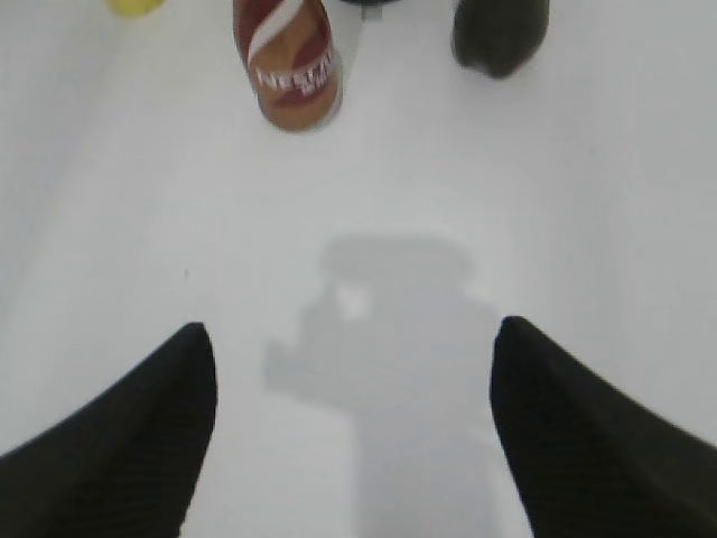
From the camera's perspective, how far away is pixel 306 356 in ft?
0.821

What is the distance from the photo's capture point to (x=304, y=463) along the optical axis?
9.35 inches

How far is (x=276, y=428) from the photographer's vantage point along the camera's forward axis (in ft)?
0.798

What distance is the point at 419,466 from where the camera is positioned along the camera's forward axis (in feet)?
0.760

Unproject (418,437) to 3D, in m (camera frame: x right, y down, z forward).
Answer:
(0.024, 0.081, 0.235)

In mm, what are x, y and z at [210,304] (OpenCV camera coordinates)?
(-72, 27, 263)

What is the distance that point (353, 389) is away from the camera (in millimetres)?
243

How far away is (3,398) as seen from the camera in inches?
10.15

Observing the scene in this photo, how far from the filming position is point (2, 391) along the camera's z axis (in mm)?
259

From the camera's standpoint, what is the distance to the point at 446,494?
8.93 inches

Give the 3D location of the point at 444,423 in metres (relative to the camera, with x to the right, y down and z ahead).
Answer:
(0.036, 0.075, 0.236)

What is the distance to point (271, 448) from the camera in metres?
0.241
